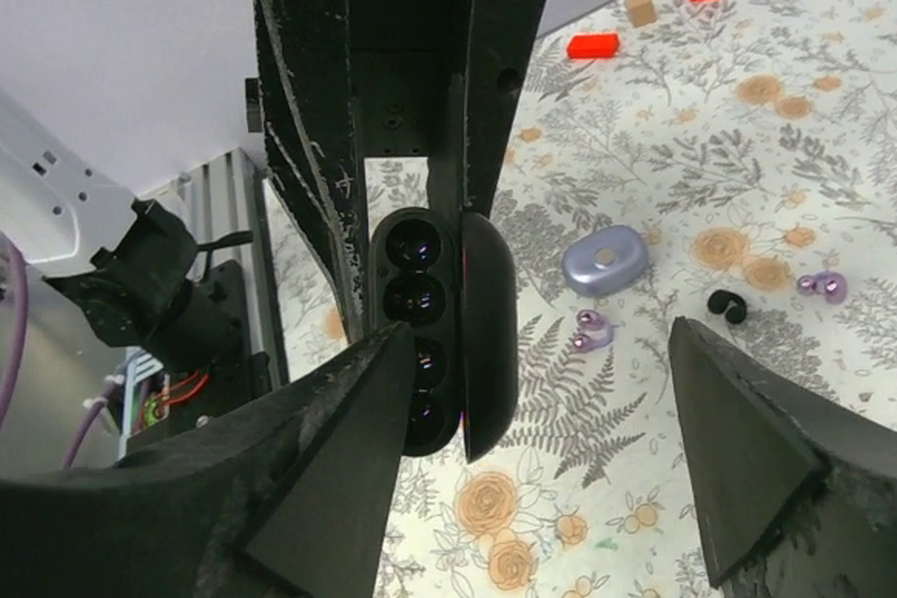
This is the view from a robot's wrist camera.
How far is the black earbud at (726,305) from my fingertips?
about 32.0 centimetres
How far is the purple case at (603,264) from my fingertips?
about 32.5 centimetres
